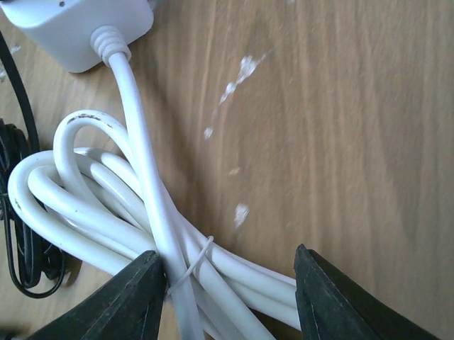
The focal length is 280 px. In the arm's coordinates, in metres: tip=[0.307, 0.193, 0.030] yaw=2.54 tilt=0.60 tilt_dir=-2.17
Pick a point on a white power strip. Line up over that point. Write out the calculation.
White power strip: at (62, 26)
Going straight down, the gripper lands at: (229, 263)
Error right in the picture: about -0.063 m
Error up in the picture: about 0.089 m
Picture right, in the arm's axes = (cos(yaw), sin(yaw)) = (cos(2.54), sin(2.54)) = (-0.824, 0.566)
Picture up, in the arm's axes = (-sin(yaw), cos(yaw)) = (-0.566, -0.824)
Move = error right * picture right + error up * picture up = -0.063 * (-0.824, 0.566) + 0.089 * (-0.566, -0.824) = (0.002, -0.109) m
Target = tip + move = (0.307, 0.193) + (0.002, -0.109) = (0.309, 0.084) m
Distance to move = sqrt(0.002^2 + (-0.109)^2) = 0.109 m
Already lined up (within 0.02 m)? 0.109 >= 0.02, so no
